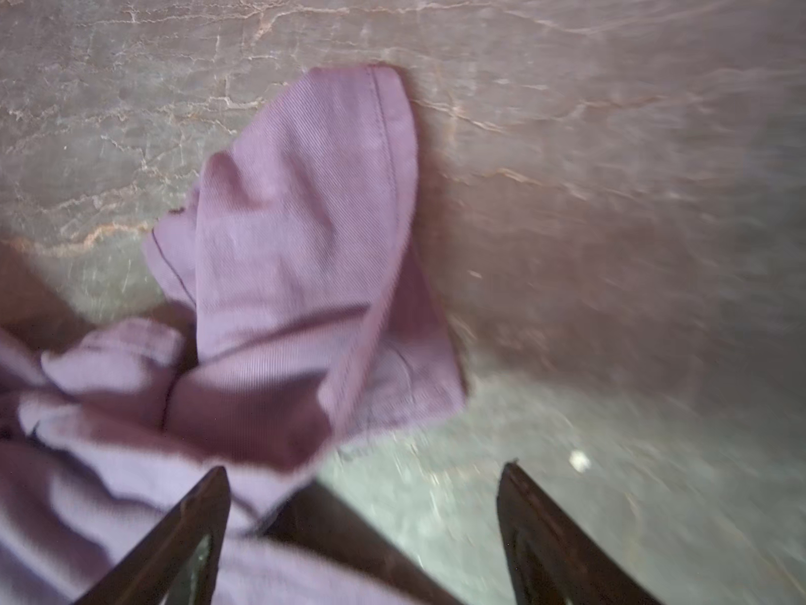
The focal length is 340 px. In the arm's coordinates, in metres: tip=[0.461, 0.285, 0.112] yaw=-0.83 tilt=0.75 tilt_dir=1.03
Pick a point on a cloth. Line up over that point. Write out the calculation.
Cloth: at (40, 455)
Going straight down, the gripper lands at: (405, 443)
Gap right in the picture ≈ -0.201 m
Gap up in the picture ≈ -0.010 m
Picture right, in the arm's axes = (cos(yaw), sin(yaw)) = (cos(-0.83), sin(-0.83)) = (0.675, -0.738)
Picture up, in the arm's axes = (-sin(yaw), cos(yaw)) = (0.738, 0.675)
Move = gap right × picture right + gap up × picture up = -0.201 × (0.675, -0.738) + (-0.010) × (0.738, 0.675) = (-0.143, 0.142) m
New position = tip + move = (0.461, 0.285) + (-0.143, 0.142) = (0.318, 0.427) m
Length of the move = √((-0.143)² + 0.142²) = 0.202 m
Lined up to begin with (within 0.02 m)? 0.202 ≥ 0.02, so no
